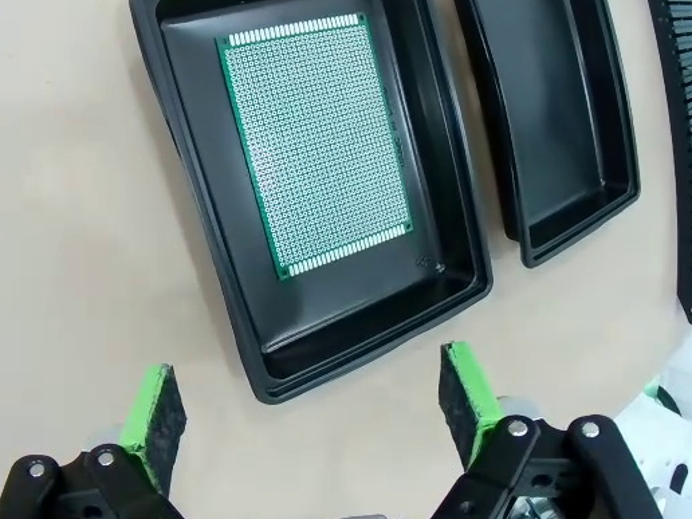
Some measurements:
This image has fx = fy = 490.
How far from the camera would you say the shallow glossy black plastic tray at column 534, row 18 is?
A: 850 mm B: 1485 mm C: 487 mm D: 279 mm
D
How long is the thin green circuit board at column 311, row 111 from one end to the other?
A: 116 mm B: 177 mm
A
